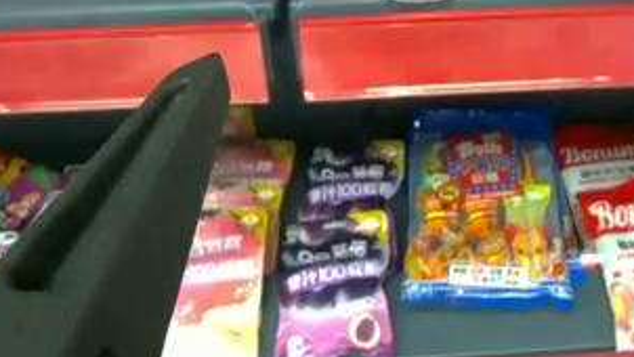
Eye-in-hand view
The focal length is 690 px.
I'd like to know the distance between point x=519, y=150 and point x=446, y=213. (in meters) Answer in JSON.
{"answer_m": 0.114}
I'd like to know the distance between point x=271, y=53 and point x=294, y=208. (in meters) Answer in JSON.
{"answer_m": 0.434}
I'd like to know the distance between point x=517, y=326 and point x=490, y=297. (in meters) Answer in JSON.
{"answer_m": 0.038}
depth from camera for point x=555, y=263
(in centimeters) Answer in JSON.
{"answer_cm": 65.7}
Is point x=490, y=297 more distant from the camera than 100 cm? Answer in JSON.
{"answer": false}
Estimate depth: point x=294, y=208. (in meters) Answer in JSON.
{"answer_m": 0.771}
